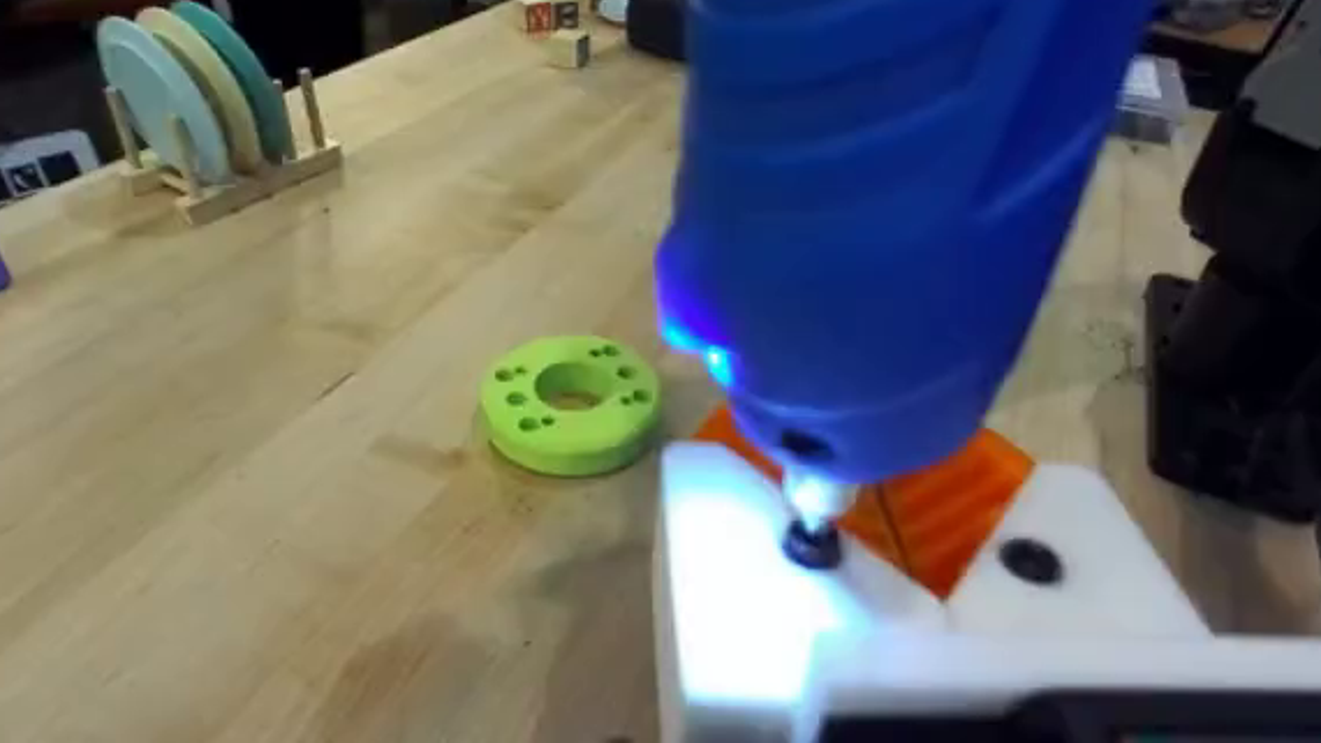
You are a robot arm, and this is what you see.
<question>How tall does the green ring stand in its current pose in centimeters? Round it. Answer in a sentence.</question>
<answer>As it sits, the green ring is 2 cm tall.</answer>
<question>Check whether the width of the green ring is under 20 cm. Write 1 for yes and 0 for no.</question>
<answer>1</answer>
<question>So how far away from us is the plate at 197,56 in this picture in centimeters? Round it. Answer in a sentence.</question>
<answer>From the viewpoint of this photo, the plate at 197,56 is 53 cm away.</answer>
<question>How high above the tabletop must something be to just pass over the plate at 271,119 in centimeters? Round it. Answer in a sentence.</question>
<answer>Measured up from the tabletop, the highest point of the plate at 271,119 is at 11 cm.</answer>
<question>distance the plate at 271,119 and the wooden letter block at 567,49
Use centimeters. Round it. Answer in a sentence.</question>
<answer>Between the plate at 271,119 and the wooden letter block at 567,49, the distance is 34 cm.</answer>
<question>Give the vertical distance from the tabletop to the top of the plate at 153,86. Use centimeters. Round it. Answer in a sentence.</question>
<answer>Measured up from the tabletop, the highest point of the plate at 153,86 is at 11 cm.</answer>
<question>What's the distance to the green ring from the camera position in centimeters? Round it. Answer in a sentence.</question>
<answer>Measured from the camera, the green ring is 43 cm away.</answer>
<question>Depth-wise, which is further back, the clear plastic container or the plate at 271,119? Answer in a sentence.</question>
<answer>Between the plate at 271,119 and the clear plastic container, the one that lies farther from the camera is the clear plastic container.</answer>
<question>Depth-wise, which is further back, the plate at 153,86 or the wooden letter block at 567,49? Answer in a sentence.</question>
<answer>Ranking the plate at 153,86 and the wooden letter block at 567,49 by depth, the farther comes out as the wooden letter block.</answer>
